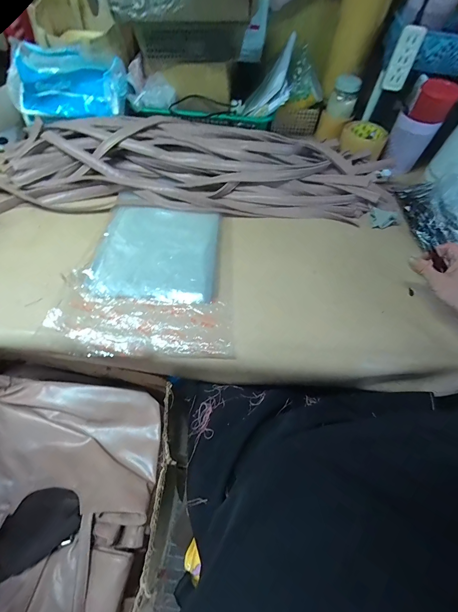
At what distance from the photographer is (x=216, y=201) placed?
0.587 meters

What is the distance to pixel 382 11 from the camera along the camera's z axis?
23.55 inches

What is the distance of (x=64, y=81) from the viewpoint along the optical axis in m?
0.601

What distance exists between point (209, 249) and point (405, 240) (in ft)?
1.307

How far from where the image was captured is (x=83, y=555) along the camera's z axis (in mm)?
470

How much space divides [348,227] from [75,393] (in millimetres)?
693

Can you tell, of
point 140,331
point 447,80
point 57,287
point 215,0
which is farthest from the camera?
point 447,80

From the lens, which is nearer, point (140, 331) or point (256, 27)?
point (140, 331)

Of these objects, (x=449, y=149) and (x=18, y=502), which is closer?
(x=18, y=502)

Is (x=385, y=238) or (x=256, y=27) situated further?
(x=256, y=27)

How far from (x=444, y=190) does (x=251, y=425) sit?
1.824 feet

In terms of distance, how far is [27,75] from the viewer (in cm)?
54.9

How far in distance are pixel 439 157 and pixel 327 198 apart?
34.2 cm

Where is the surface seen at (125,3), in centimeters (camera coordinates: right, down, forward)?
(-16.6, -48.0, 45.7)

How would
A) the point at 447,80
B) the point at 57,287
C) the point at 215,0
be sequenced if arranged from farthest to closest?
the point at 447,80, the point at 215,0, the point at 57,287

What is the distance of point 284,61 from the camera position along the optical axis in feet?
2.115

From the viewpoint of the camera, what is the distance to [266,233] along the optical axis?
586 millimetres

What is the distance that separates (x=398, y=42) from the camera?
579mm

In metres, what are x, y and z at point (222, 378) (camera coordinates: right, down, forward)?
(-0.011, 0.123, 0.469)

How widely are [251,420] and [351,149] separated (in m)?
0.688

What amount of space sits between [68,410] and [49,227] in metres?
0.387

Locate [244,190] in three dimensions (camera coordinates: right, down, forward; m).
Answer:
(0.033, -0.245, 0.604)

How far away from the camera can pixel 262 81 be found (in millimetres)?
684
